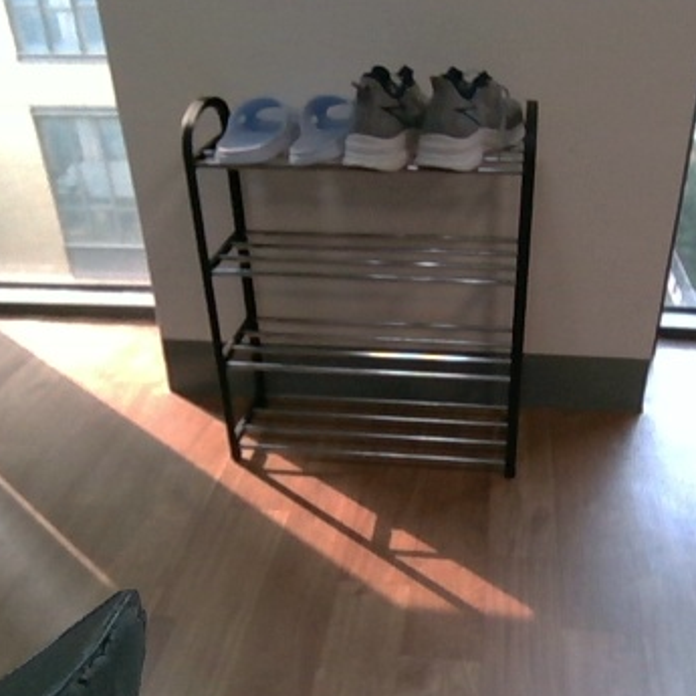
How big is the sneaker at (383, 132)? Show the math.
Physical size ≈ 12.7 cm
Edge pixels: (377, 168), (394, 76)
Size in the image = √((394 − 377)² + (168 − 76)²) = 94 px
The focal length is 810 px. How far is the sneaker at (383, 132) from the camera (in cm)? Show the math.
Distance = focal length × physical size / size in the image = 810 × 12.7 / 94 = 109.4 cm
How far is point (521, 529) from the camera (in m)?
1.235
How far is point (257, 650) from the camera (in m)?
1.030
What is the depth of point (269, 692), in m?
0.974
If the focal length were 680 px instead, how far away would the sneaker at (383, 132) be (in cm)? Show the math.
Distance = focal length × physical size / size in the image = 680 × 12.7 / 94 = 91.9 cm
